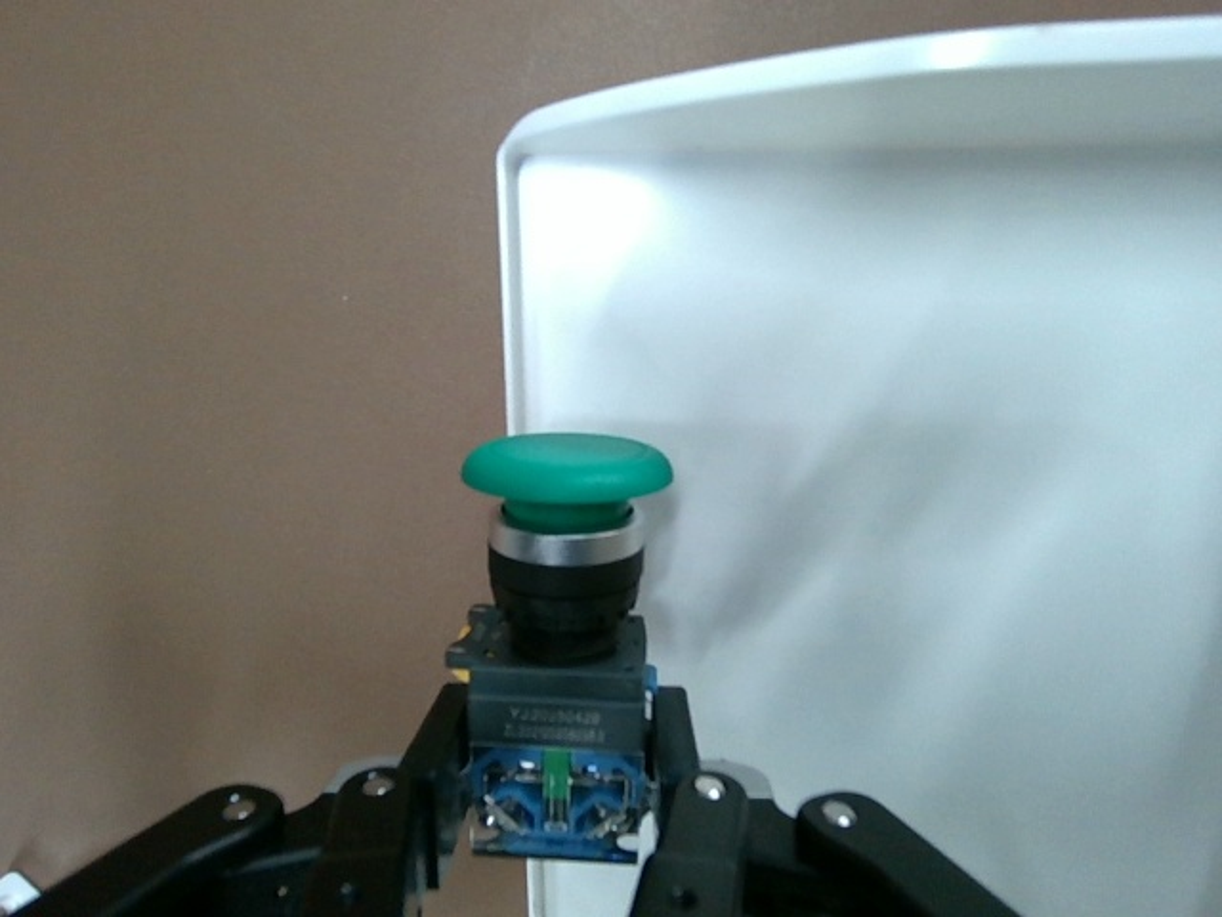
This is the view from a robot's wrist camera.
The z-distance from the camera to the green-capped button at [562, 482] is 0.135 m.
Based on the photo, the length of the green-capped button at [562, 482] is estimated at 0.039 m.
